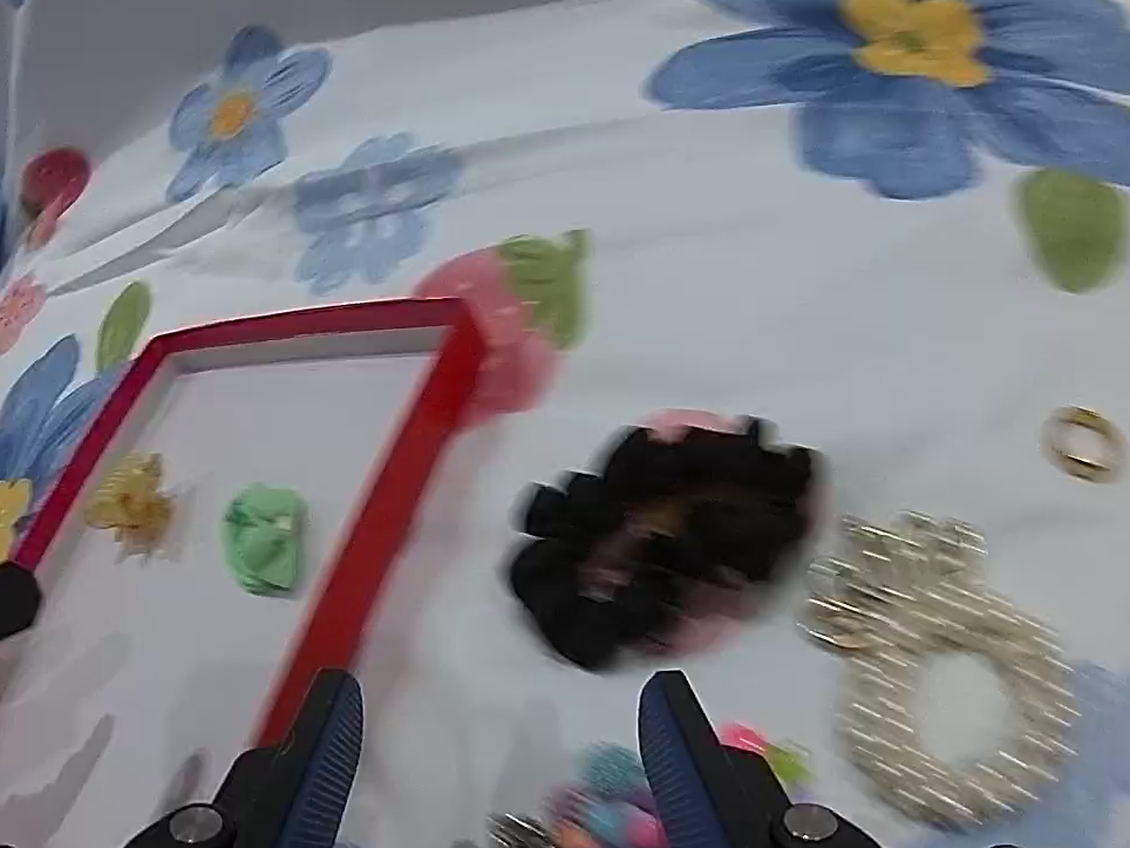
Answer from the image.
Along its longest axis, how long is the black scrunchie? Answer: 8.8 cm
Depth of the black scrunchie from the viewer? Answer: 18.2 cm
